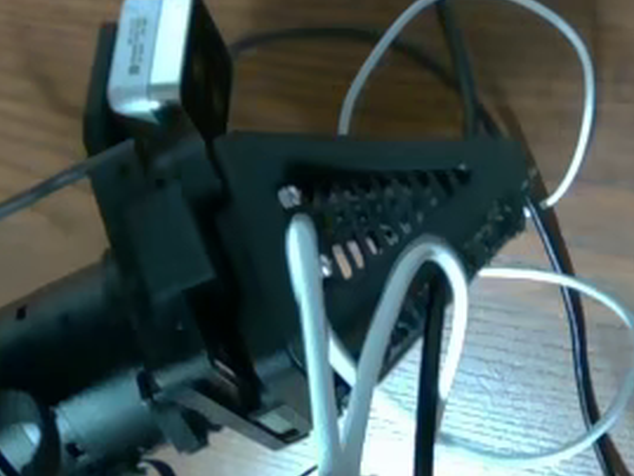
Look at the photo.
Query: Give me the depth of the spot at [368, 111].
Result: 326 mm
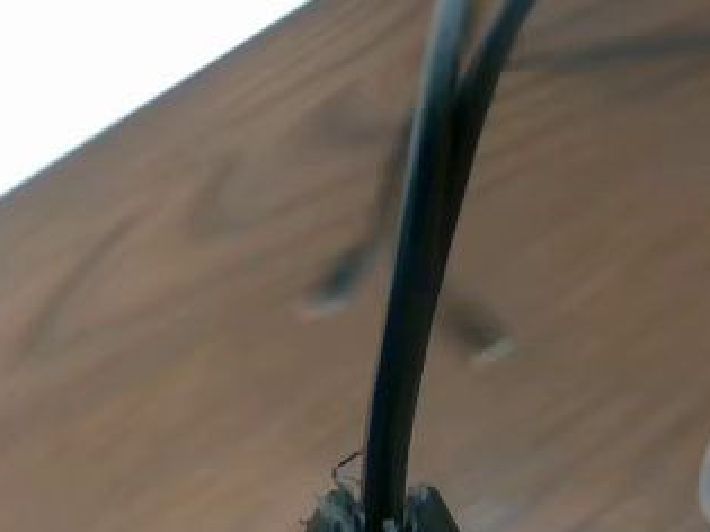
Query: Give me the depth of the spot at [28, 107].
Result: 435 mm
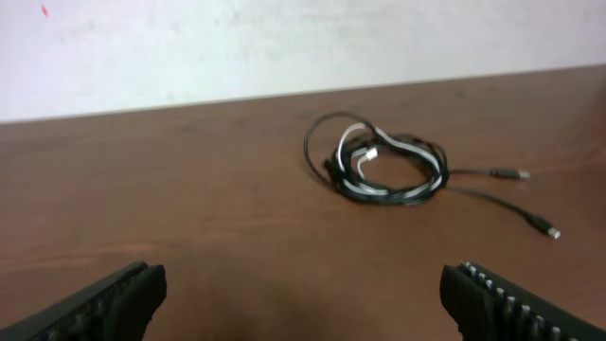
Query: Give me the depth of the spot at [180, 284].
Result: 270 mm
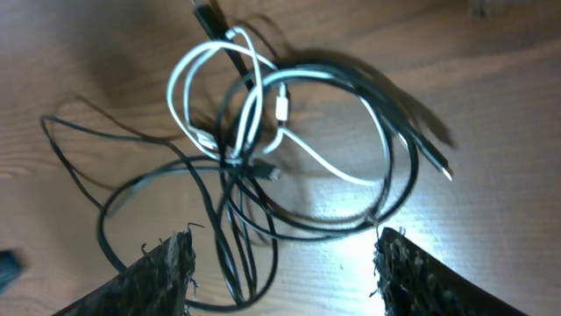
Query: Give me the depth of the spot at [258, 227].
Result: 257 mm
